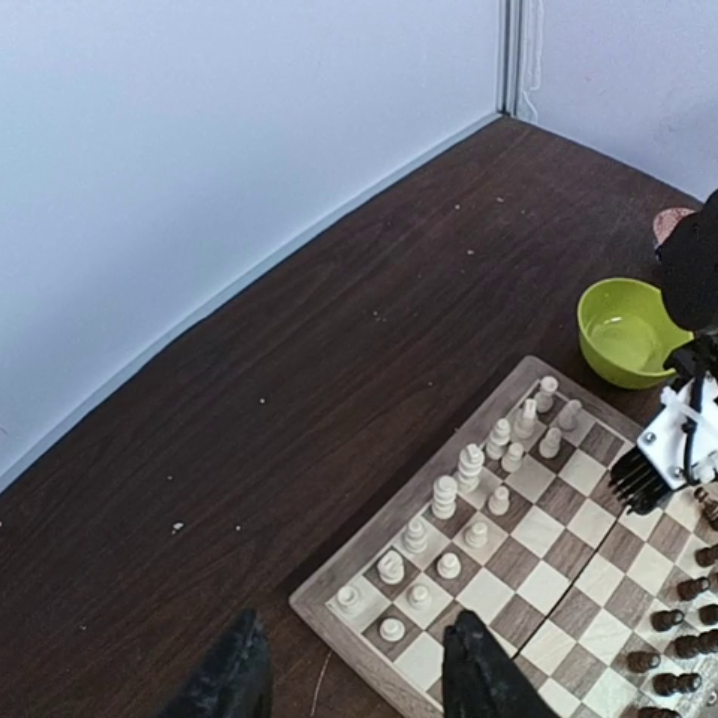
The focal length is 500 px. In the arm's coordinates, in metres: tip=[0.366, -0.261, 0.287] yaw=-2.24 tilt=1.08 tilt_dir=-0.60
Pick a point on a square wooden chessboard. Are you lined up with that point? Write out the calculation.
Square wooden chessboard: at (569, 576)
Going straight down, the gripper lands at: (403, 681)
Error right in the picture ≈ 0.120 m
Error up in the picture ≈ 0.063 m
Picture right, in the arm's axes = (cos(yaw), sin(yaw)) = (cos(-2.24), sin(-2.24)) = (-0.620, -0.784)
Picture up, in the arm's axes = (-sin(yaw), cos(yaw)) = (0.784, -0.620)
Move = error right · picture right + error up · picture up = 0.120 · (-0.620, -0.784) + 0.063 · (0.784, -0.620) = (-0.025, -0.133) m
Goal = tip + move = (0.366, -0.261) + (-0.025, -0.133) = (0.341, -0.394) m
Distance to move = √((-0.025)² + (-0.133)²) = 0.135 m
Lined up (within 0.02 m)? 0.135 ≥ 0.02, so no
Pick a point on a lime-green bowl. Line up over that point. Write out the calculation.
Lime-green bowl: at (628, 332)
Going straight down, the gripper lands at: (403, 681)
Error right in the picture ≈ 0.235 m
Error up in the picture ≈ 0.284 m
Picture right, in the arm's axes = (cos(yaw), sin(yaw)) = (cos(-2.24), sin(-2.24)) = (-0.620, -0.784)
Picture up, in the arm's axes = (-sin(yaw), cos(yaw)) = (0.784, -0.620)
Move = error right · picture right + error up · picture up = 0.235 · (-0.620, -0.784) + 0.284 · (0.784, -0.620) = (0.077, -0.360) m
Goal = tip + move = (0.366, -0.261) + (0.077, -0.360) = (0.443, -0.621) m
Distance to move = √(0.077² + (-0.360)²) = 0.368 m
Lined up already (within 0.02 m)? 0.368 ≥ 0.02, so no
